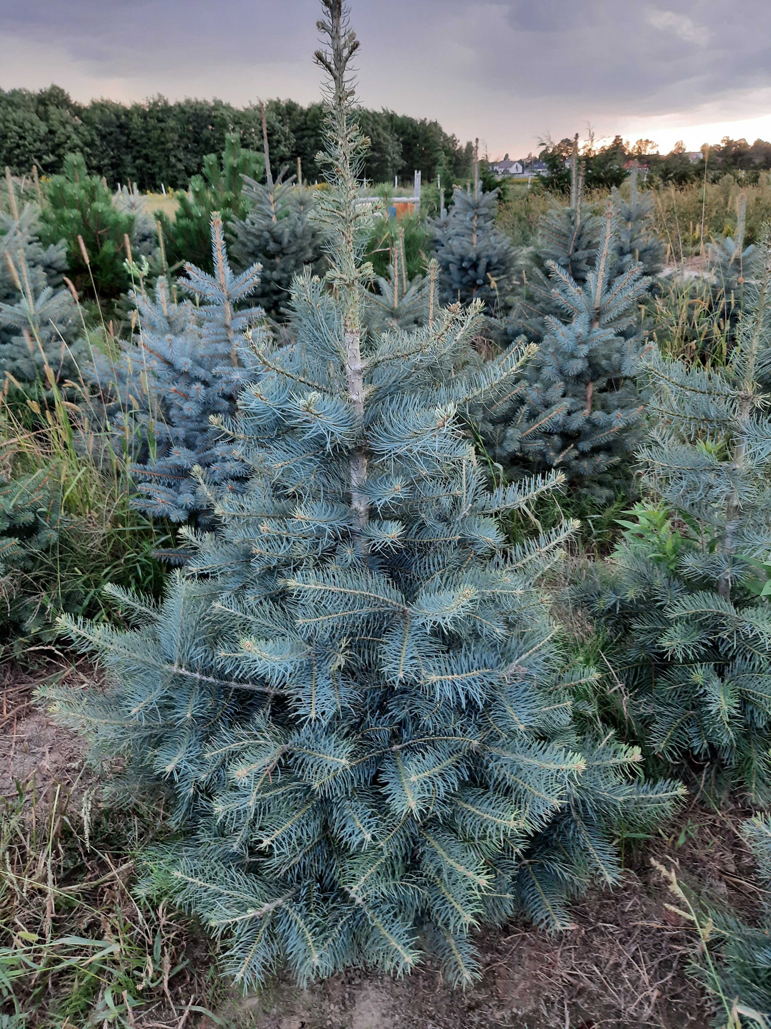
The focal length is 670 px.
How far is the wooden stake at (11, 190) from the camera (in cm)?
440.6
